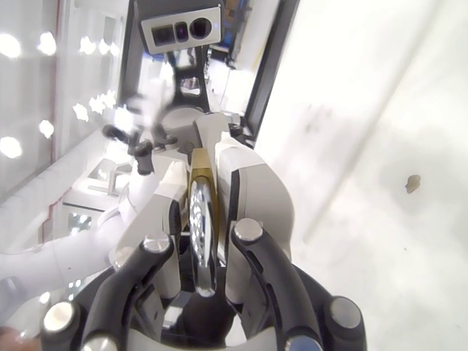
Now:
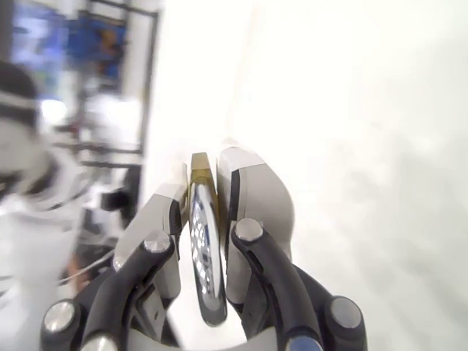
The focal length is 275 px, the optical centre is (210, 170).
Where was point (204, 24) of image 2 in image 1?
out of view
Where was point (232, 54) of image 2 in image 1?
[405, 15]
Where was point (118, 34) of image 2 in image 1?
out of view
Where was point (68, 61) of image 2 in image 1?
hidden
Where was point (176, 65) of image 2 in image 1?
[319, 27]
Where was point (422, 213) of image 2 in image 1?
out of view
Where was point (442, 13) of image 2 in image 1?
out of view
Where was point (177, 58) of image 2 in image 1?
[321, 20]
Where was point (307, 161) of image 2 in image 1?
out of view
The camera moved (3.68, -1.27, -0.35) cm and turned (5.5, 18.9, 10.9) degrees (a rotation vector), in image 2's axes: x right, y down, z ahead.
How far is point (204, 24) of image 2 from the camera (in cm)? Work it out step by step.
Same point in image 1: out of view, so can't triangulate
Depth by eye ≈ 34.7 cm
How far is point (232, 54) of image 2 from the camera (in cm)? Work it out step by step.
Same point in image 1: (405, 15)
Lens distortion: too large to triangulate
Depth by eye ≈ 28.1 cm
